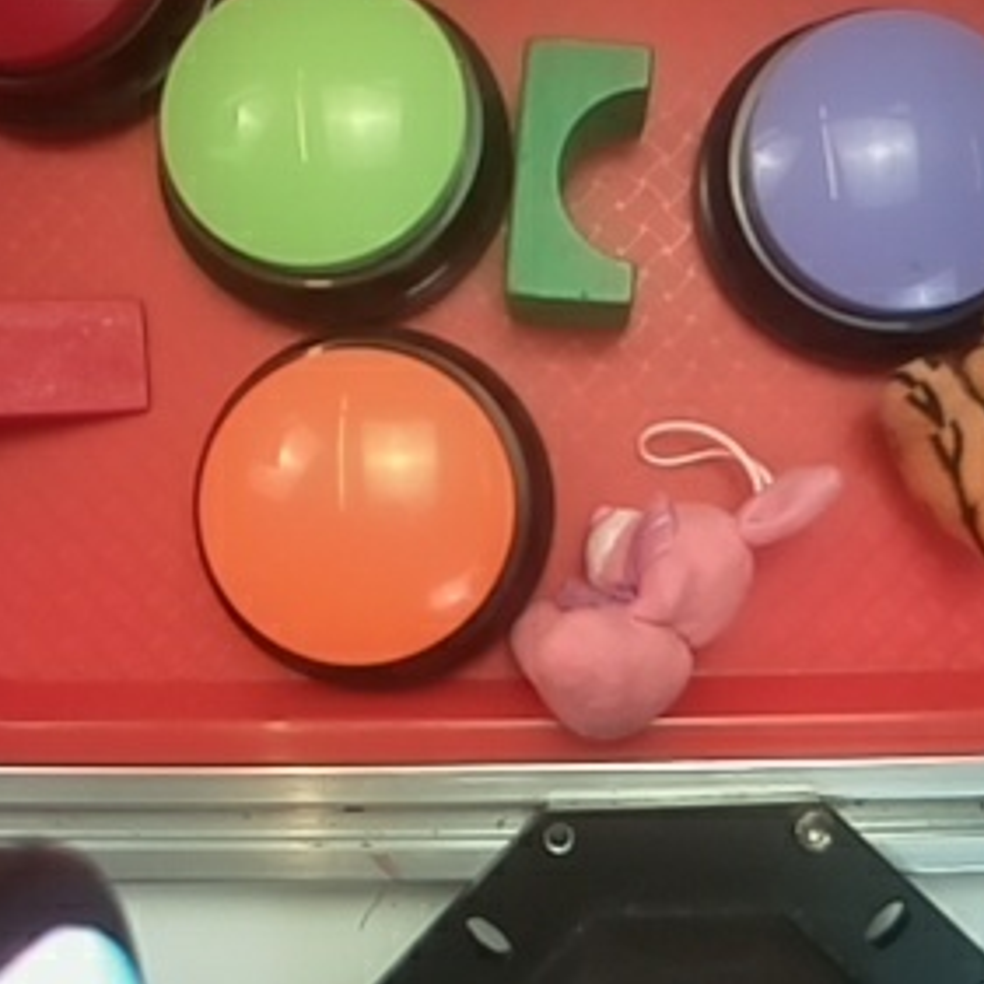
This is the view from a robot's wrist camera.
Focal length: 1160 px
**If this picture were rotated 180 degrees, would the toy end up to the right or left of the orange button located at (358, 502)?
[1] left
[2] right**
[1] left

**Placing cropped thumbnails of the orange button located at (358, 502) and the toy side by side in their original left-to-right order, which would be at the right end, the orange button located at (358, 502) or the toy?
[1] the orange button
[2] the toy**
[2] the toy

